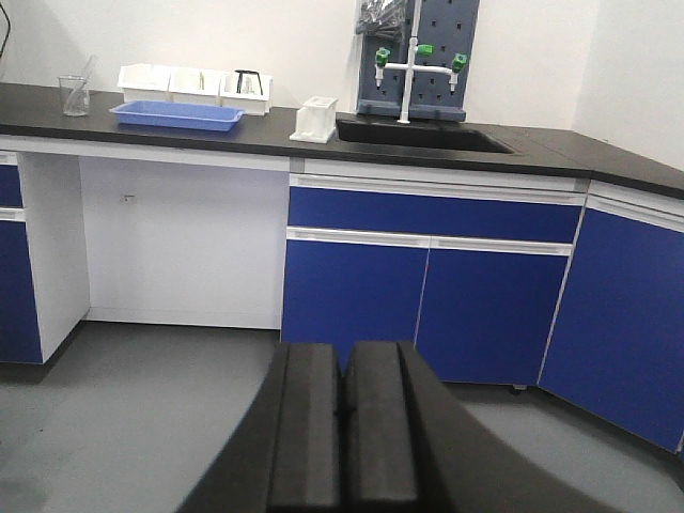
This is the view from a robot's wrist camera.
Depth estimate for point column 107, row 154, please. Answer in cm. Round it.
130 cm.

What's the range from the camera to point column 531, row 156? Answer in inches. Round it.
58 in.

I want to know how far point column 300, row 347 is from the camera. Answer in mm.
109 mm.

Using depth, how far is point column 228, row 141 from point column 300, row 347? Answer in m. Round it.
1.25 m.

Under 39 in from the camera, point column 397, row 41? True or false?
False.

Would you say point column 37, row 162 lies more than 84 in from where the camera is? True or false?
False.

